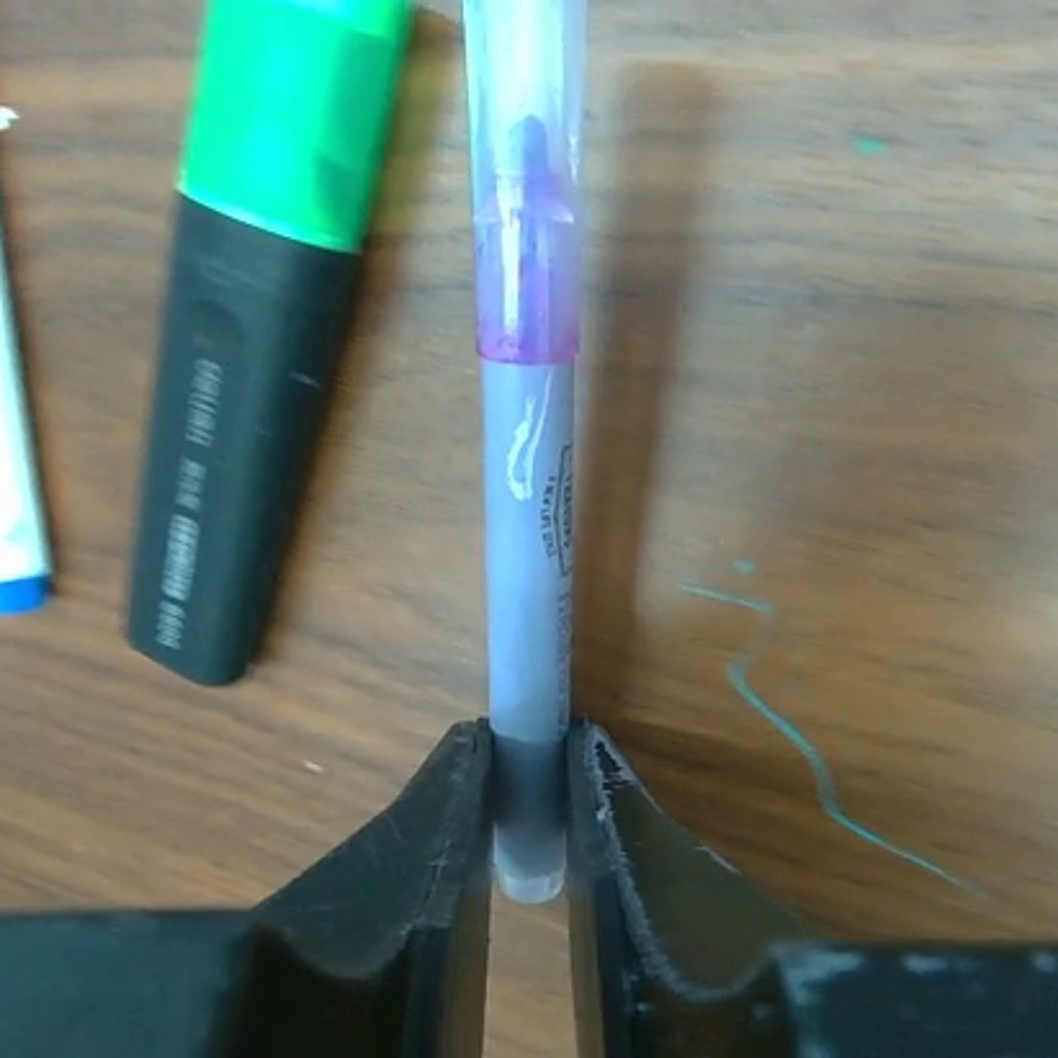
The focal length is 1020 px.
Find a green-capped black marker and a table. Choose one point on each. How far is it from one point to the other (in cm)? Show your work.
Green-capped black marker: pixel (248, 482), depth ~ 14.9 cm
Table: pixel (1033, 379), depth ~ 11.9 cm
Offset in the image plane ~ 10.2 cm
Depth offset = 14.9 - 11.9 = 3.0 cm
Distance = sqrt(offset in the image plane**2 + depth offset**2) = sqrt(10.2**2 + 3.0**2) = 10.6 cm
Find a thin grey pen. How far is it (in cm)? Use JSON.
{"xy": [529, 508], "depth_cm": 12.2}
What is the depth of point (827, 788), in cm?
14.2
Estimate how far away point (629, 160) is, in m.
0.13
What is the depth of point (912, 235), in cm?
12.0
